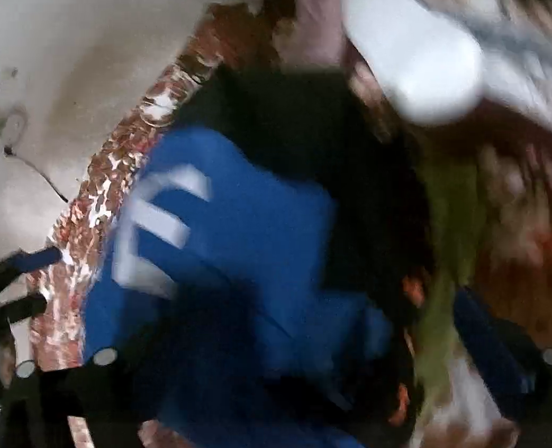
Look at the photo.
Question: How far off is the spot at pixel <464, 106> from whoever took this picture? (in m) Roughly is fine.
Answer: 0.34 metres

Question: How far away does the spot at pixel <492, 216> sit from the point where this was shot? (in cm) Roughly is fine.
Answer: 28 centimetres

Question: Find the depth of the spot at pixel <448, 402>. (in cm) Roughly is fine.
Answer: 25 centimetres

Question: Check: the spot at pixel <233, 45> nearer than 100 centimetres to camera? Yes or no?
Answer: Yes

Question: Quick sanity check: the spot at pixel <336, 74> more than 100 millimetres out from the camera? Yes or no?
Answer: Yes

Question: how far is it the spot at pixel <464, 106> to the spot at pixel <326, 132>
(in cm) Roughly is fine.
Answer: 25 centimetres

